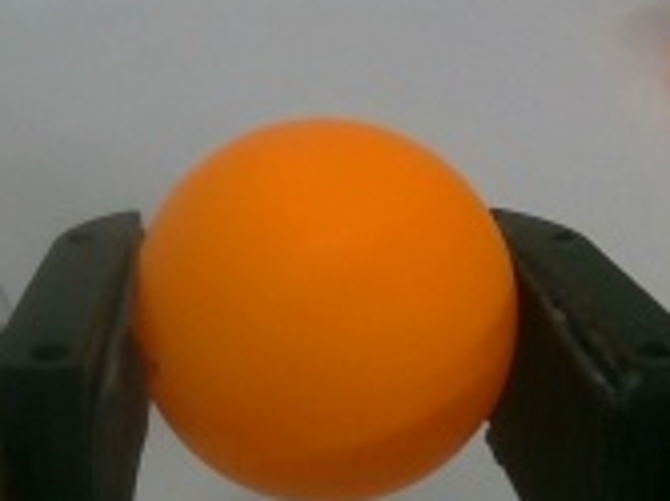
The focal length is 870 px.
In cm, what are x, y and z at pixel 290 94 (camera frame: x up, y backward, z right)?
(4.4, -24.3, -1.3)

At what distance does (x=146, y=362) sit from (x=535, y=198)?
180mm

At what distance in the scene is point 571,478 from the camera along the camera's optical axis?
0.261 feet

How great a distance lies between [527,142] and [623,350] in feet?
0.62

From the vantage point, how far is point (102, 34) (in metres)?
0.23

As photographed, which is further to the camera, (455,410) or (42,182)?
(42,182)

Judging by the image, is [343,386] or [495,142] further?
[495,142]

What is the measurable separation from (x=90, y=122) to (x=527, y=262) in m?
0.16

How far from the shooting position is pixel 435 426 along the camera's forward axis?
3.13 inches

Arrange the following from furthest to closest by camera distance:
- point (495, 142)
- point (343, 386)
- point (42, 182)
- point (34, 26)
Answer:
point (495, 142)
point (34, 26)
point (42, 182)
point (343, 386)

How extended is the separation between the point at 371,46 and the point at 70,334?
0.20m

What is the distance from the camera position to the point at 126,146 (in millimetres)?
219

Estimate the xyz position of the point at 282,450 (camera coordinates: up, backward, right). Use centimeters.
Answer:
(-1.8, -7.8, -0.5)

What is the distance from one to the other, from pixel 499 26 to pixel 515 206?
0.07 meters

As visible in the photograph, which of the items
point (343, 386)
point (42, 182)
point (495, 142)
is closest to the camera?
point (343, 386)

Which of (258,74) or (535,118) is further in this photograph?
(535,118)

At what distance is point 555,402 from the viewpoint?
8.1cm

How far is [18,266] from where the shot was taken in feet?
0.64

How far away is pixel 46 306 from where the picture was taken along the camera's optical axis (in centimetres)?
8.0

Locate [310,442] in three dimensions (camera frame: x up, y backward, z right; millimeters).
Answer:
(-17, -77, -2)

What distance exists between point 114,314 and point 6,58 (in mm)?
164

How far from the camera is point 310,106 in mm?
242

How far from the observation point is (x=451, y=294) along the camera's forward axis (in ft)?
0.24
